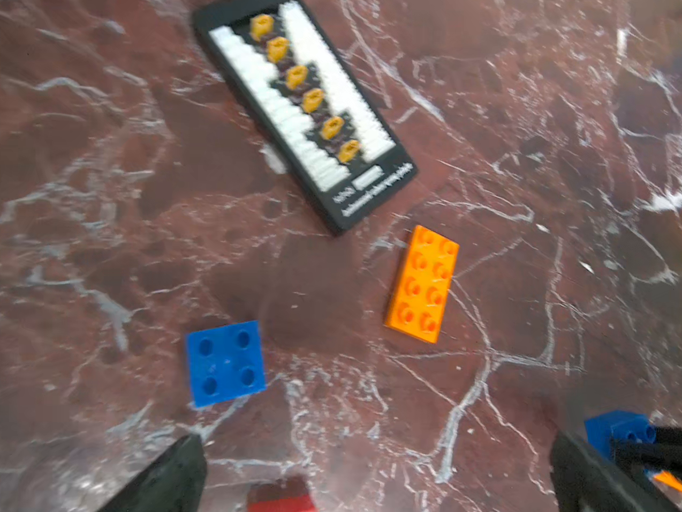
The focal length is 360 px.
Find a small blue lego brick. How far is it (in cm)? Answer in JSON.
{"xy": [226, 361], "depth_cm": 16.8}
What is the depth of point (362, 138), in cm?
22.1
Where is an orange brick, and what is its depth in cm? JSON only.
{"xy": [429, 262], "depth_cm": 23.0}
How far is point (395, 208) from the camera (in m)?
0.240
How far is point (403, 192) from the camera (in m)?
0.245
